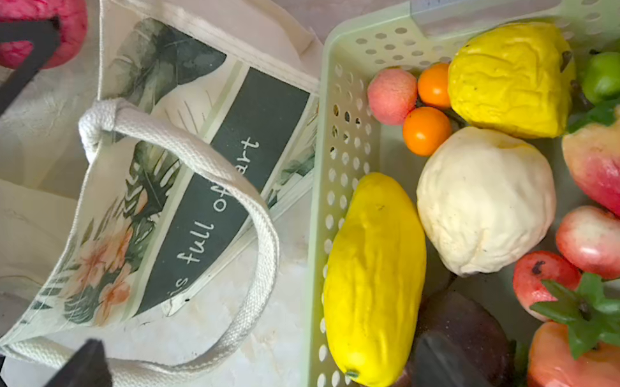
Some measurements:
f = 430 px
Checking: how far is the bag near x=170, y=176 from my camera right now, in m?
0.284 meters
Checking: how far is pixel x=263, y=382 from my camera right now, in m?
0.392 meters
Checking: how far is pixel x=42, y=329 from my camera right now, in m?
0.226 meters
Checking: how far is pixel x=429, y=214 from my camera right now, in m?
0.278 meters
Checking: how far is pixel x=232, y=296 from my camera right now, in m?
0.426 meters
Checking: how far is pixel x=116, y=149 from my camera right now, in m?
0.206 meters
